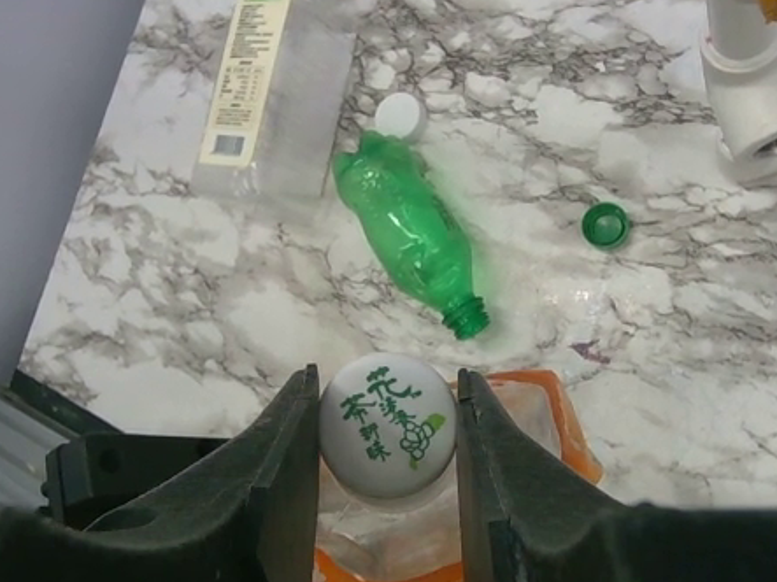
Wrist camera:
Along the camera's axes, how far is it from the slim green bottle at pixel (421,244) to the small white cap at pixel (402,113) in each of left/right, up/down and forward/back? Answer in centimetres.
1.5 centimetres left / 10.6 centimetres up / 6.9 centimetres forward
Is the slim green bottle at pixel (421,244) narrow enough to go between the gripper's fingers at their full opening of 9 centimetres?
Yep
